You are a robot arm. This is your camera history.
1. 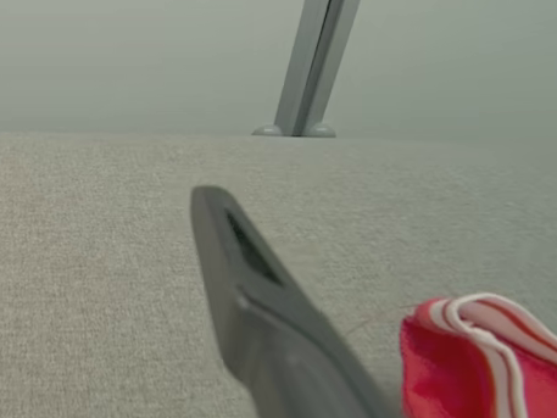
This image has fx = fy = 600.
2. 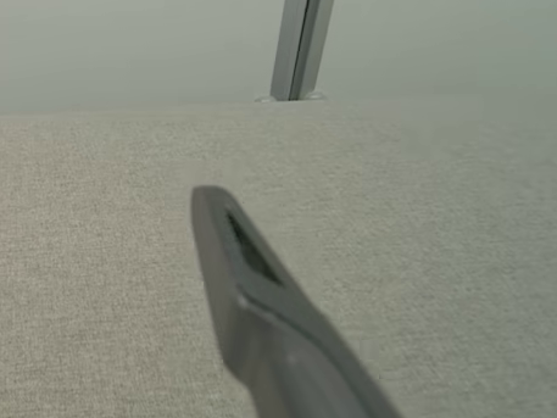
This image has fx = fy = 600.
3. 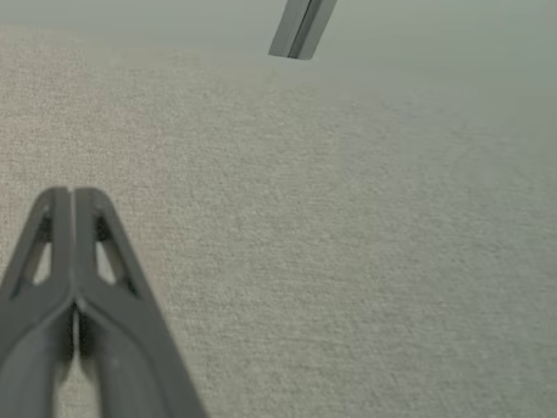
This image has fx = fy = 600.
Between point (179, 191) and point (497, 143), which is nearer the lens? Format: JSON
{"answer": "point (179, 191)"}
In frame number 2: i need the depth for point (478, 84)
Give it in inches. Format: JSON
{"answer_in": 37.6}
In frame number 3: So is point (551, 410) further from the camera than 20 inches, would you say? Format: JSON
{"answer": false}
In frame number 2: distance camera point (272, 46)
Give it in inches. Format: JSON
{"answer_in": 31.9}
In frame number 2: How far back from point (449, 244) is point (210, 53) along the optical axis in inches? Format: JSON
{"answer_in": 16.3}
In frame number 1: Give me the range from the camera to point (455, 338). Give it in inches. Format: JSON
{"answer_in": 8.4}
